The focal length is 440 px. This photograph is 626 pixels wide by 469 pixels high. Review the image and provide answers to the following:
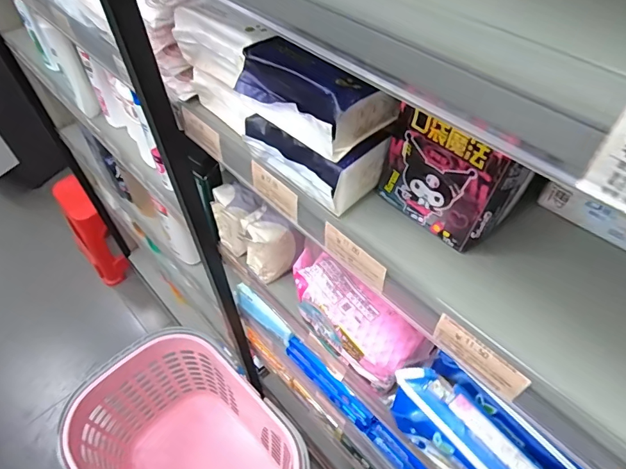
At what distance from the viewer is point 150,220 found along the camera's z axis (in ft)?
3.268

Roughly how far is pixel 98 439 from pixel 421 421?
25.75 inches

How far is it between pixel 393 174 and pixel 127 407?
727 millimetres

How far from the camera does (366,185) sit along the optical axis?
1.025 ft

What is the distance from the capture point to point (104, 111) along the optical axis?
73.4 centimetres

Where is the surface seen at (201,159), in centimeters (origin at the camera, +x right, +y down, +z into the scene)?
(-11.8, -7.9, 46.0)

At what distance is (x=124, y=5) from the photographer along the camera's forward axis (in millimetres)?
311

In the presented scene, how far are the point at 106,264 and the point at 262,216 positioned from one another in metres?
1.251

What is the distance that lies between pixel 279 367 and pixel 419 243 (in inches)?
17.46

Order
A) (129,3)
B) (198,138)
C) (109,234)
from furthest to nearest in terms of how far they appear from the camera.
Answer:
(109,234) → (198,138) → (129,3)

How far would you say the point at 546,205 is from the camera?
0.320 metres

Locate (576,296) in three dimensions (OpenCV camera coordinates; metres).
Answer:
(0.182, 0.044, 0.315)

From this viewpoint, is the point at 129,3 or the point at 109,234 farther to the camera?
the point at 109,234

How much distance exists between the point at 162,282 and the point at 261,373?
772 millimetres

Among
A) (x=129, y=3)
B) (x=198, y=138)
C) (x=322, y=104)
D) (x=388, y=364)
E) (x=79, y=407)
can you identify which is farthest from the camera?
(x=79, y=407)

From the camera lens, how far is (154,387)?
0.817 meters

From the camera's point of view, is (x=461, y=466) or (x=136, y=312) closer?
(x=461, y=466)

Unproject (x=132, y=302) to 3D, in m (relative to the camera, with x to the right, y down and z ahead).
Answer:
(-0.650, 0.244, 1.528)

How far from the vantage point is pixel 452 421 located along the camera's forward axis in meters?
0.321

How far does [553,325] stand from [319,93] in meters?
0.231

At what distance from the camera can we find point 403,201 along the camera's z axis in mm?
309

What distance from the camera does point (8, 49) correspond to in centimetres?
111.7

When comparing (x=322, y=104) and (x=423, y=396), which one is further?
(x=423, y=396)
